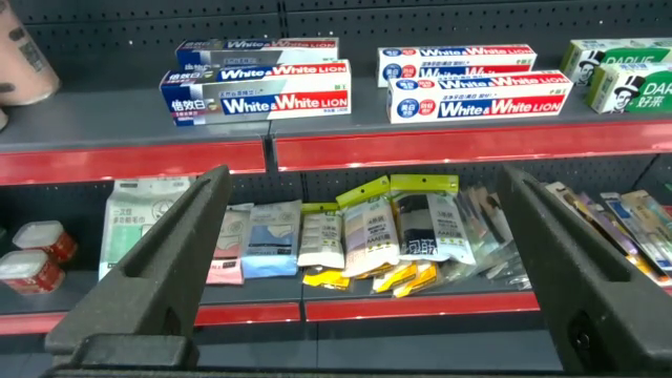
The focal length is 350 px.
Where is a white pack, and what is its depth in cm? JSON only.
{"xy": [143, 197], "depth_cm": 76.2}
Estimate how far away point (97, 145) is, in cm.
42.3
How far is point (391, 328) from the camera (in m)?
1.05
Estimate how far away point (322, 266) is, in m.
0.76
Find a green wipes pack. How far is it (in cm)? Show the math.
Location: (631, 88)
Edge pixels: (628, 64), (629, 111)
Apparent span = √((629 − 628)² + (111 − 64)²) = 47 px
True span ≈ 5.7 cm
Depth = focal length × true span / apparent span = 350 × 5.7 / 47 = 42.4 cm
